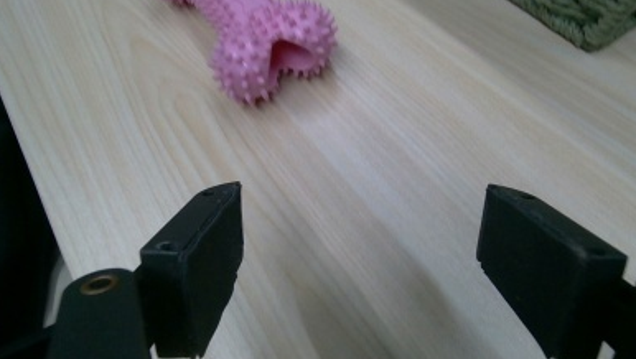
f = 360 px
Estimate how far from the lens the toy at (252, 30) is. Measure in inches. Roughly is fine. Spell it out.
six inches
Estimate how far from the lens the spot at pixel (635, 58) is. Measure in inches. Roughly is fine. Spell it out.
six inches
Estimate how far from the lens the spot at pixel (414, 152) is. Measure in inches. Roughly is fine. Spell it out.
six inches
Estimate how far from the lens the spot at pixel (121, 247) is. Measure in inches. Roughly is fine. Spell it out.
six inches
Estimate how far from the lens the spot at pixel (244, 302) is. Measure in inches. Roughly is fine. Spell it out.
five inches
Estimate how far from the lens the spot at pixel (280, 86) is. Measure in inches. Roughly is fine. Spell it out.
seven inches
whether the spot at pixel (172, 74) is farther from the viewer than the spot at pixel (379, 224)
yes
